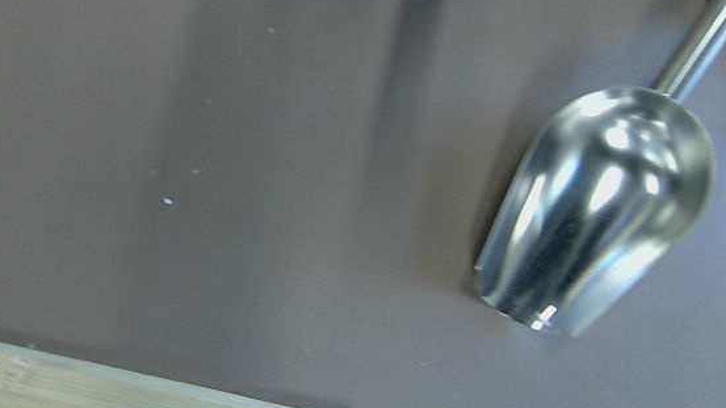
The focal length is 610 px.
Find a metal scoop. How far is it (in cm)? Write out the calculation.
Location: (613, 180)
Opposite edges: (569, 105), (690, 223)
Span in pixels = √((690 - 569)² + (223 - 105)²) = 169 px
Real span ≈ 9.0 cm
Depth = focal length × real span / span in pixels = 610 × 9.0 / 169 = 32.5 cm
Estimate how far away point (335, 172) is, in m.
0.362
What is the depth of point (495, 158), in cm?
36.5
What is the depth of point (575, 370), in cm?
35.4
